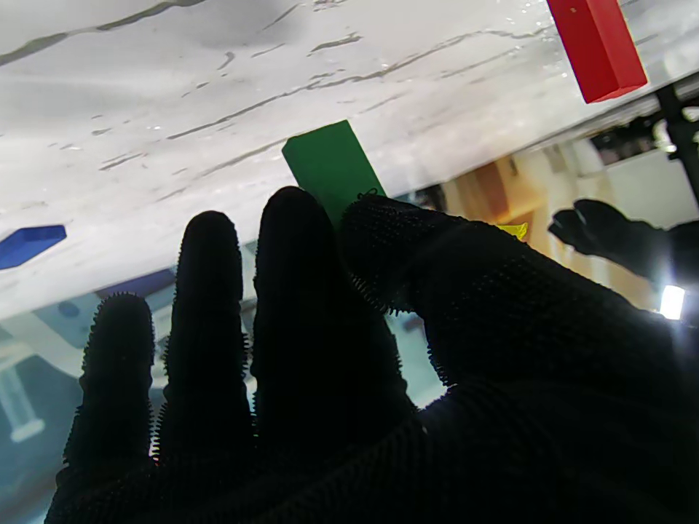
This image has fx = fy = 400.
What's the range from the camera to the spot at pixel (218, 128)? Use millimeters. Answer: 129 mm
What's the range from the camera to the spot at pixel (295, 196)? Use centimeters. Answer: 9.6 cm
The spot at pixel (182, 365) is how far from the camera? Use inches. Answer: 4.0 in
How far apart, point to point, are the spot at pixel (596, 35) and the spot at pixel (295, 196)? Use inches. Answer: 2.8 in
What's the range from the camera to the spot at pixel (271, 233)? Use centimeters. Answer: 9.6 cm
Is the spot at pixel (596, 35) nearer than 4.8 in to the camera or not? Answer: Yes
